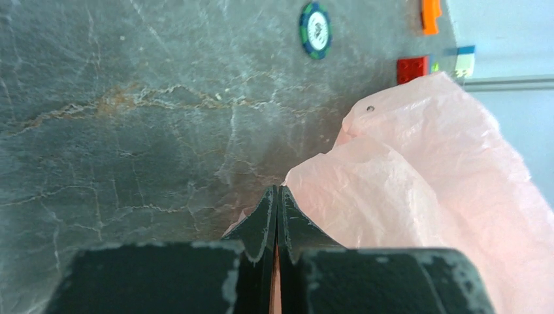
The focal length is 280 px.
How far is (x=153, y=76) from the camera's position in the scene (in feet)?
0.408

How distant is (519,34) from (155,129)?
0.738 metres

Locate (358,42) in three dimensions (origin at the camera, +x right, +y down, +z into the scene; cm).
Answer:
(7.4, -11.1, 26.9)

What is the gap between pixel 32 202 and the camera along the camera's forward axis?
97 mm

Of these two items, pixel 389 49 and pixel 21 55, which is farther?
pixel 389 49

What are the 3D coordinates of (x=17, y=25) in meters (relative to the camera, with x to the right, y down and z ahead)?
(-0.084, -0.042, 0.090)

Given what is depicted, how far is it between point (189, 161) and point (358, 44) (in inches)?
8.14

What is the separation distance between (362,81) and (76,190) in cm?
25.6

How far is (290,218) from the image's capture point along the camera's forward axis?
0.324ft

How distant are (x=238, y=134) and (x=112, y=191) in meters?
0.073

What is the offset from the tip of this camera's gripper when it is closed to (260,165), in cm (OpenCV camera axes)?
(-1.1, -1.4, 3.4)

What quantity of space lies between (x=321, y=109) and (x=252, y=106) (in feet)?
0.257

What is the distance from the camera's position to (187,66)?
0.446 ft

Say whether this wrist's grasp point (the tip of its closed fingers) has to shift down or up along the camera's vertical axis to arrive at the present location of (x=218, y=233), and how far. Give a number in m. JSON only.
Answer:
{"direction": "down", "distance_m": 0.025}

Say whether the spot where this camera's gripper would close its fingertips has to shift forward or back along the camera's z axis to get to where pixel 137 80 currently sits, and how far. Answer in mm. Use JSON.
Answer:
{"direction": "back", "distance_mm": 30}

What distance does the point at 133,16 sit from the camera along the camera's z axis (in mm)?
115

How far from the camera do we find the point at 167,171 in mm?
134

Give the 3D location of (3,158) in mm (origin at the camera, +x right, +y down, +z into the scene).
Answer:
(-90, 0, 90)

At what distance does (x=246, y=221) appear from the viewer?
0.096 metres

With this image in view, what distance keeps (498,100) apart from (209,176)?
35.21 inches

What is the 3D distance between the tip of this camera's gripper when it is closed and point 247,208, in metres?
0.037

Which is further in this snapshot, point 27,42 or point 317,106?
point 317,106

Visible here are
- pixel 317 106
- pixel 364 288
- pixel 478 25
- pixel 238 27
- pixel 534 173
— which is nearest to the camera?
pixel 364 288

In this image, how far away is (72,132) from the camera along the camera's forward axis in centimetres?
10.4

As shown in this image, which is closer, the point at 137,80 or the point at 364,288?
the point at 364,288

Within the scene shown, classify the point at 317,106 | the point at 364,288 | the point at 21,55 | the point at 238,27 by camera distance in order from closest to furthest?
the point at 364,288, the point at 21,55, the point at 238,27, the point at 317,106

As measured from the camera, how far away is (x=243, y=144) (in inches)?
6.69
